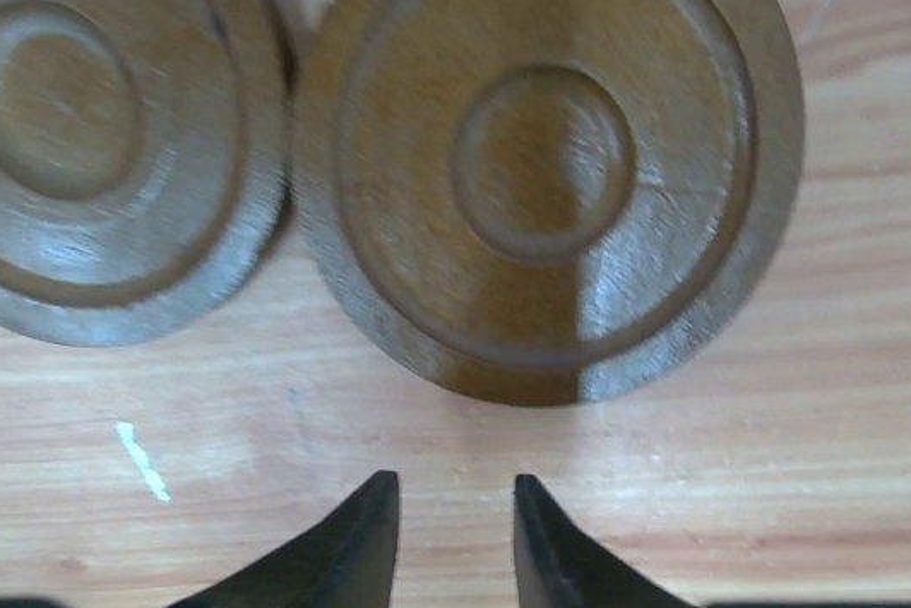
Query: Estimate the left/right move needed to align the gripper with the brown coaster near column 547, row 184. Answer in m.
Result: 0.02 meters to the right, approximately.
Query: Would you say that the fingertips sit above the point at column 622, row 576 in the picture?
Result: Yes.
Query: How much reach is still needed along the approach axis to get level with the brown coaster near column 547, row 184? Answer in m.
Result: 0.05 meters from the fingertips.
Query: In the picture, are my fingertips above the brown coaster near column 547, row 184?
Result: No.
